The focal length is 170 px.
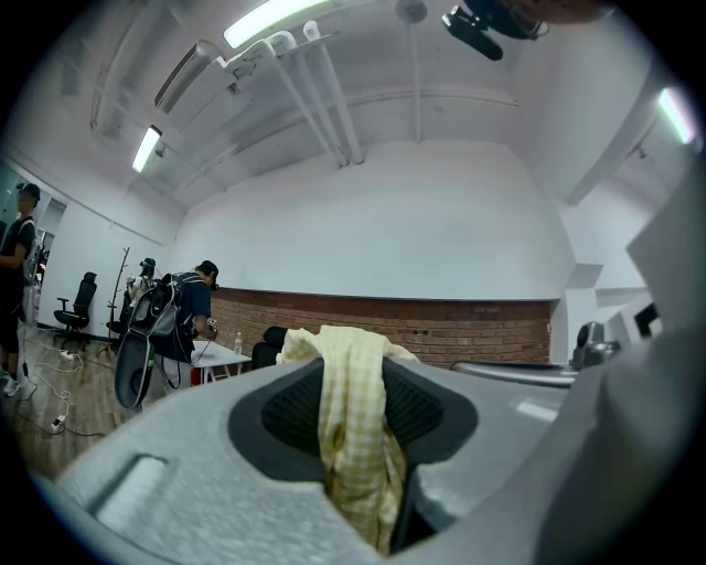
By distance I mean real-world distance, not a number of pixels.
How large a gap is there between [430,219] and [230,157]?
268.7 centimetres

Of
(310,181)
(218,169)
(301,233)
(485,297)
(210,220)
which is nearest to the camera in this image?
(485,297)

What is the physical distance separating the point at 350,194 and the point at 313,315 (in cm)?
114.4

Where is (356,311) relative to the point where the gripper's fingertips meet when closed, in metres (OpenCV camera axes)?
(0.025, 0.193, 1.178)

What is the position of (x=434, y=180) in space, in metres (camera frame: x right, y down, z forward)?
(0.725, -0.893, 1.266)

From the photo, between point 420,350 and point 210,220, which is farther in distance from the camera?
point 210,220

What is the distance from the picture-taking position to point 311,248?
1414 millimetres

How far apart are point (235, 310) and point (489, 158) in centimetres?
318.3

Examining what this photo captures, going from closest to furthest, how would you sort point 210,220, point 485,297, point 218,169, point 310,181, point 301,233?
point 485,297, point 301,233, point 310,181, point 218,169, point 210,220

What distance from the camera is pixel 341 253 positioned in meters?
1.323

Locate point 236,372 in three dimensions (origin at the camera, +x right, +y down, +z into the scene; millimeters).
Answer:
(-1137, 904, 1313)

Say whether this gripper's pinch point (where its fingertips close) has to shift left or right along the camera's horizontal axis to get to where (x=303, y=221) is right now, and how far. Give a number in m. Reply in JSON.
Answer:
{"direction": "left", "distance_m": 0.480}

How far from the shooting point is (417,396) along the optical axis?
0.076 meters

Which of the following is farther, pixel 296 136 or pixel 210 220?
pixel 210 220

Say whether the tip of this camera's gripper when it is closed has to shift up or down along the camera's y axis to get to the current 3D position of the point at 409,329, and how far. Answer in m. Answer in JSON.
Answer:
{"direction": "down", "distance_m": 0.304}

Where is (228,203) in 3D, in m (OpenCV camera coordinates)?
(-1.926, -1.198, 2.104)

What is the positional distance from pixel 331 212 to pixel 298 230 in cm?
35.9

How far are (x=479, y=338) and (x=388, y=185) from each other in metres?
1.449

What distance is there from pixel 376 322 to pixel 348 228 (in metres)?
0.798

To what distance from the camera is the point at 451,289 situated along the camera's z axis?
1.029 m

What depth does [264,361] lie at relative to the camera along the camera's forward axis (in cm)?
116.0

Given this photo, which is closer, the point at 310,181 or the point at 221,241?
the point at 310,181

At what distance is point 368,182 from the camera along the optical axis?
143.8 cm

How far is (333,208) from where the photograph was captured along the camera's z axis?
146.6cm

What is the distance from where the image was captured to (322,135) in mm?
1229

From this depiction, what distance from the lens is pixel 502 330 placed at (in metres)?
0.951

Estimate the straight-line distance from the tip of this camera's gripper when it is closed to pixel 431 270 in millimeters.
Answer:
1135
